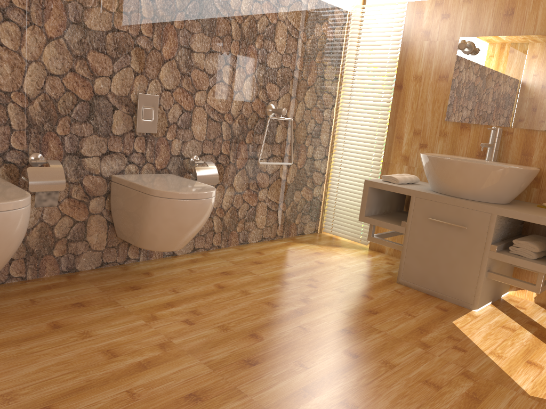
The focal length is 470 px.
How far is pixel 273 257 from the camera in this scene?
3053 mm

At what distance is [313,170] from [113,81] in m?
1.71

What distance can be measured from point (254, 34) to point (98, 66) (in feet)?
3.41

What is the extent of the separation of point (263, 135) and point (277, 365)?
1.73m

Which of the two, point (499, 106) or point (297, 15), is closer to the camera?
point (499, 106)

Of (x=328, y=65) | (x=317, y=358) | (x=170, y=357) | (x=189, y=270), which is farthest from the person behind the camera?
(x=328, y=65)

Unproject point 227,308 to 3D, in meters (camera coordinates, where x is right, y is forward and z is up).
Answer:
(-0.21, 2.20, -0.48)

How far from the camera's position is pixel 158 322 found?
1.98 meters

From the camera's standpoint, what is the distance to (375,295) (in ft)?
8.46

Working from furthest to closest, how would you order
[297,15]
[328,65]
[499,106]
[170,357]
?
1. [328,65]
2. [297,15]
3. [499,106]
4. [170,357]

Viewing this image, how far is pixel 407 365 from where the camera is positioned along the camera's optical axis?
1.86 meters

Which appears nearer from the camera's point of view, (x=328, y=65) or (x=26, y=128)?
(x=26, y=128)

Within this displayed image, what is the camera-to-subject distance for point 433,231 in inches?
104

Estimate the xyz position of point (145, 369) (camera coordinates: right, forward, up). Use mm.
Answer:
(-438, 1630, -569)

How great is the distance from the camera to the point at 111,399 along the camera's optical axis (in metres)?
1.45

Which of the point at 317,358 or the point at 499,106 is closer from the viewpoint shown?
the point at 317,358

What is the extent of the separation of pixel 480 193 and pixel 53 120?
2.16 meters

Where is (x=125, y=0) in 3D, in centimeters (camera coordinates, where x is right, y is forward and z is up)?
(-71, 228, 98)

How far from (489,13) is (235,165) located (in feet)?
5.89

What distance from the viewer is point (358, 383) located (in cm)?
169

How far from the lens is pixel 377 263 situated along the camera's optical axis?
10.5 feet

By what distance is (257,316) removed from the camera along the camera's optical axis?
2.15m

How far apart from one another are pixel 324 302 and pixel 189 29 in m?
1.63
